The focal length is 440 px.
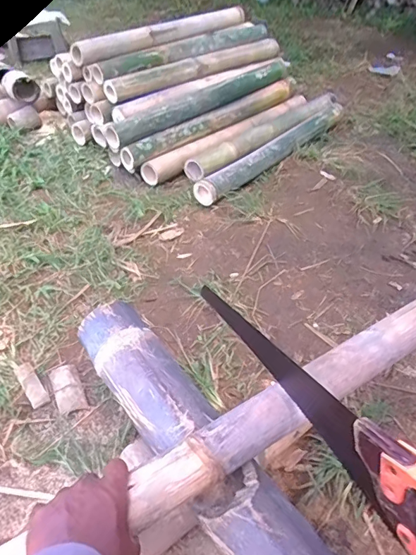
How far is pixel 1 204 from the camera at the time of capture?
121.2 centimetres

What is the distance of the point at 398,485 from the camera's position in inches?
15.78

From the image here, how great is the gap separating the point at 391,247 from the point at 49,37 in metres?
1.962

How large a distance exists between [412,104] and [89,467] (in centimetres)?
178.1

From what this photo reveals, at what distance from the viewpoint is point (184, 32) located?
5.034 ft

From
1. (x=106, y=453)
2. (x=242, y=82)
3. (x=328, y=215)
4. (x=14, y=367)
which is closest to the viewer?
(x=106, y=453)

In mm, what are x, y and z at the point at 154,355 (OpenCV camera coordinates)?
(-74, 108, 619)

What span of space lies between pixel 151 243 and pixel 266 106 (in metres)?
0.723

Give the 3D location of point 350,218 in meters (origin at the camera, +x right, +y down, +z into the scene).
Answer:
(0.363, -0.149, 1.123)

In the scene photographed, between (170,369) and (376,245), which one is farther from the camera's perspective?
(376,245)

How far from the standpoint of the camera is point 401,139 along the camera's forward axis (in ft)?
5.101

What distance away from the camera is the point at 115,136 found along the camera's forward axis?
120.8cm

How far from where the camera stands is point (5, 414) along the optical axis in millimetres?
754

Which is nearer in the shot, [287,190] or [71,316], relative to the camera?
[71,316]

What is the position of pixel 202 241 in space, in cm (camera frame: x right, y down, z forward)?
(-1.3, -8.9, 110.2)

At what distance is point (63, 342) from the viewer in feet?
2.879

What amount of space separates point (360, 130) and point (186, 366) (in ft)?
3.720

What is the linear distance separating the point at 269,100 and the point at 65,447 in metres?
1.275

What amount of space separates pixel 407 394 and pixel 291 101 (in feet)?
3.975

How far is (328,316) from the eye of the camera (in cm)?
91.7

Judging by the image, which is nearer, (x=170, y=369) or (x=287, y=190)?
(x=170, y=369)

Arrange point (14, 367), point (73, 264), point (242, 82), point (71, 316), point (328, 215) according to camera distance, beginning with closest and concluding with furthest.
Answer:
point (14, 367), point (71, 316), point (73, 264), point (328, 215), point (242, 82)

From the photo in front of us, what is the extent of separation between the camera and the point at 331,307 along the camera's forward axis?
0.937 meters
